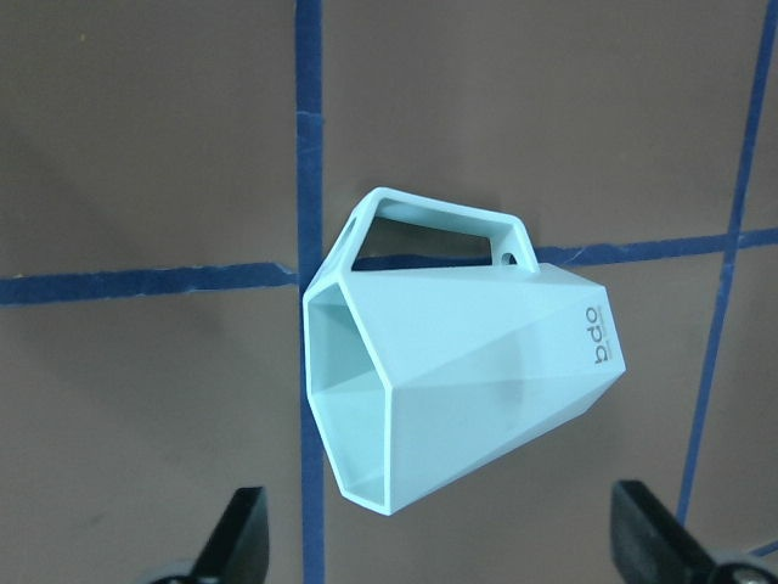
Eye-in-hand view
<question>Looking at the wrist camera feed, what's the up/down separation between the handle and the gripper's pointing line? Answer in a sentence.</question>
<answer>The up/down move of the end effector in its own frame that lines it up with the handle is 7.5 cm up.</answer>
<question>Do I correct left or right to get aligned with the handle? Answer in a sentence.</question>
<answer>In the photo, the handle is found to the right of the gripper.</answer>
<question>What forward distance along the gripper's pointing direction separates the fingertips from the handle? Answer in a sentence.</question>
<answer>The along-axis distance from the fingertips to the handle works out to 8.5 cm.</answer>
